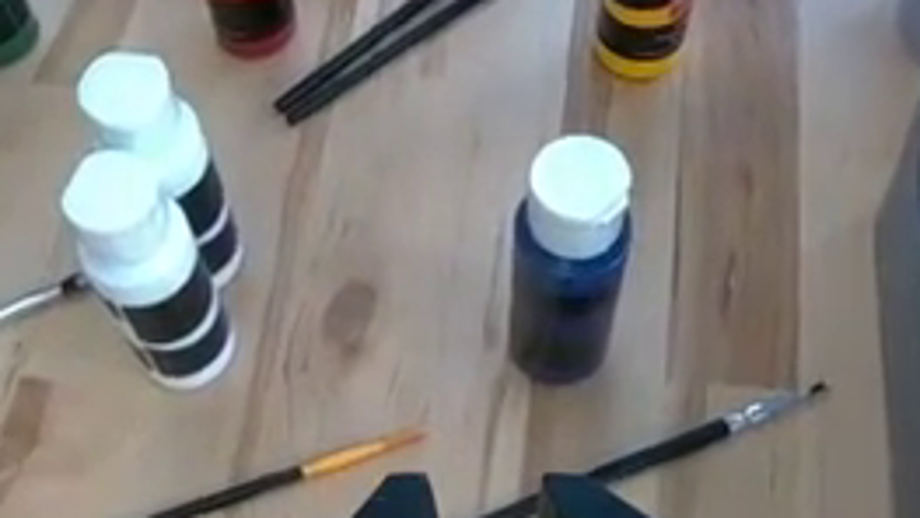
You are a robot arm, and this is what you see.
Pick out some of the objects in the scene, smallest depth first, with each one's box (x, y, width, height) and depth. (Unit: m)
dark blue paint bottle: [511, 136, 122, 249], 0.296 m
white paint bottle: [59, 150, 175, 242], 0.317 m
white paint bottle: [77, 49, 164, 238], 0.321 m

